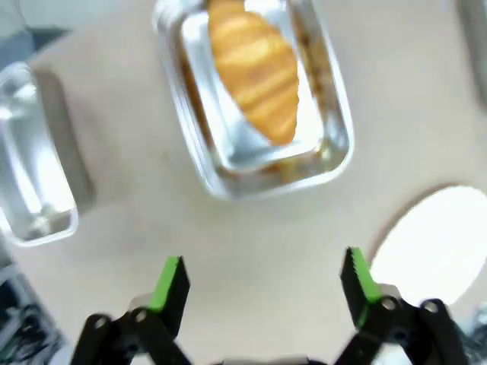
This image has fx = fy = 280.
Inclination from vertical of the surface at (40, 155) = 86 degrees
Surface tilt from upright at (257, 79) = 79 degrees
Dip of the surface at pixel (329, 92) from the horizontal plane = 88 degrees
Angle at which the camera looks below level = 73 degrees
